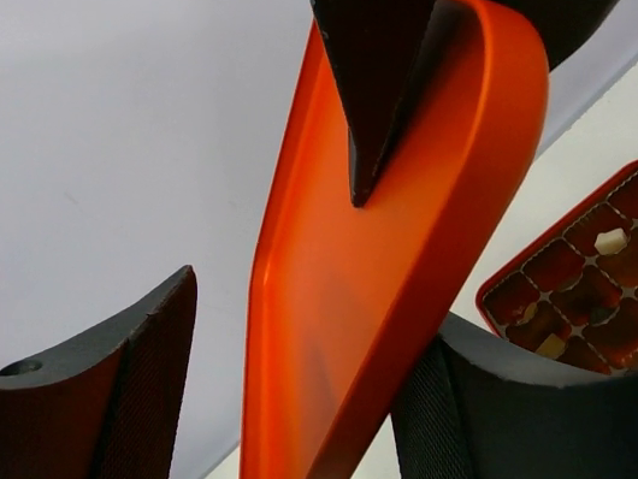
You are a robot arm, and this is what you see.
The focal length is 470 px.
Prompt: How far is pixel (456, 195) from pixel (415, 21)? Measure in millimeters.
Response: 39 mm

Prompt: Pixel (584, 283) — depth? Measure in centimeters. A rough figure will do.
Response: 37 cm

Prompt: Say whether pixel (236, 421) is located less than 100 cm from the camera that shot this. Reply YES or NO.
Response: YES

